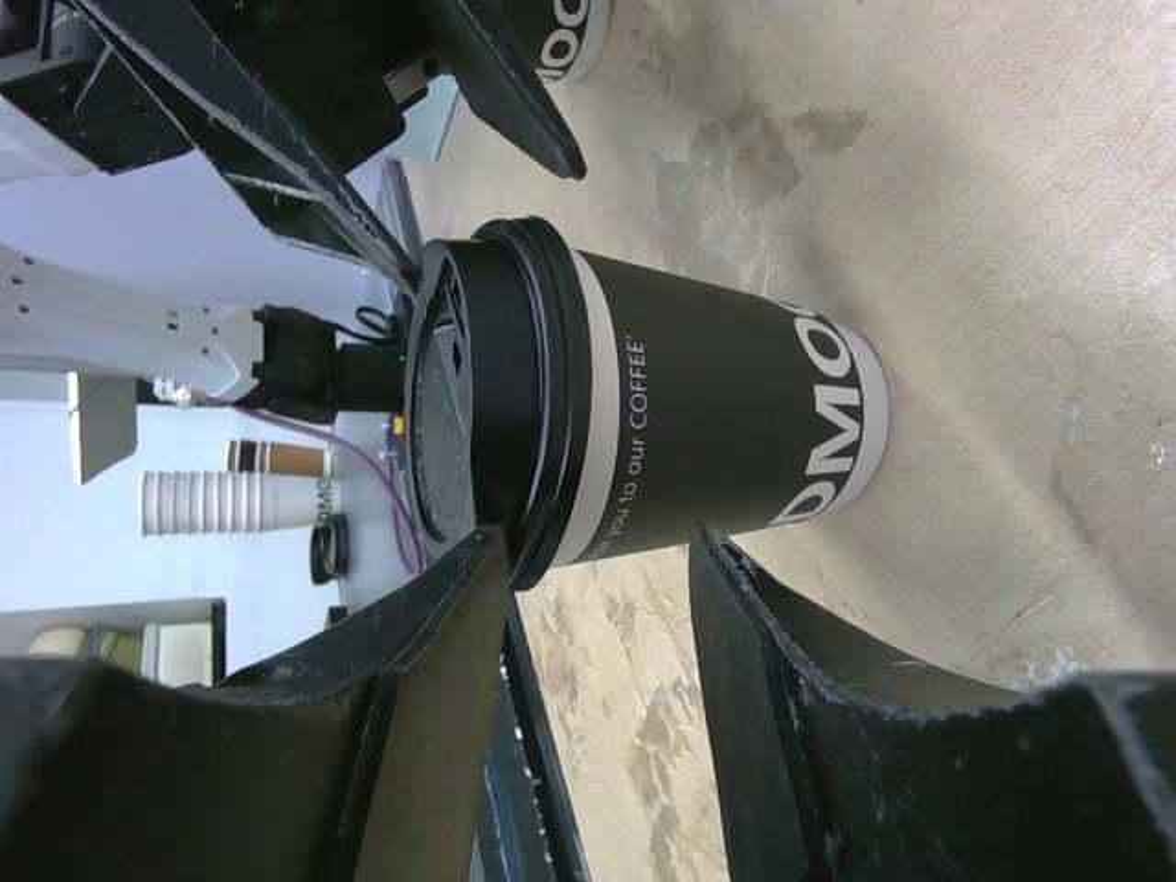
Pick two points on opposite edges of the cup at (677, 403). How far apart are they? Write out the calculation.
Physical size: about 13.3 cm
Endpoints: (407, 403), (886, 403)
Size in the image = 886 - 407 = 479 px
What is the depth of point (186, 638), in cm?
244.2
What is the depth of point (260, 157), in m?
0.211
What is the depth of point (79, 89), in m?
0.277
